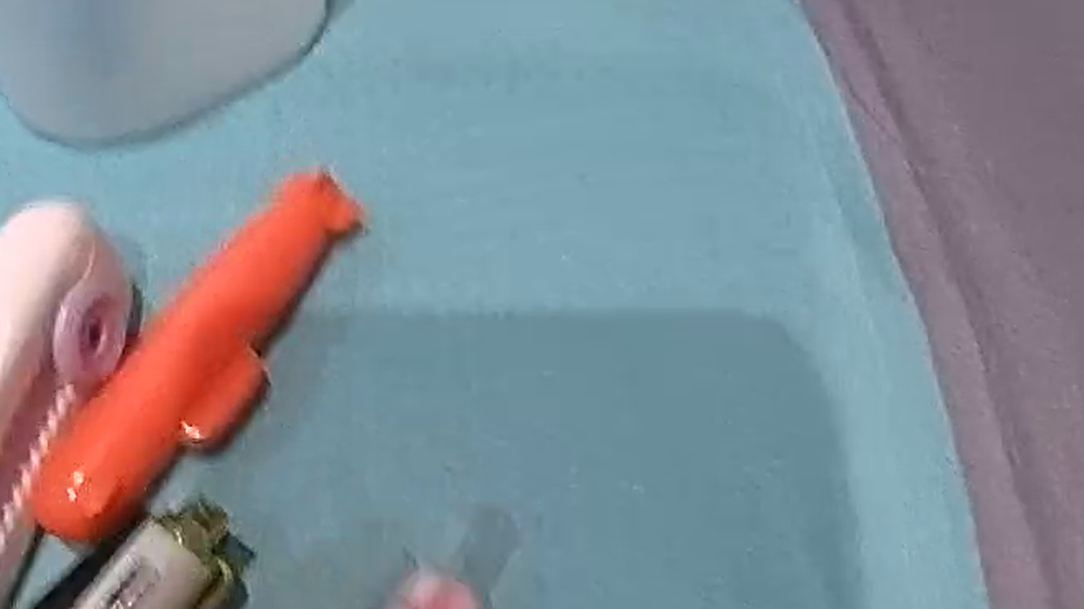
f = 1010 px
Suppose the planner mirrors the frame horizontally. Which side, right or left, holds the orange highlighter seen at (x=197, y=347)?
right
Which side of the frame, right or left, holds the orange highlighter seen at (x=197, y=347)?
left
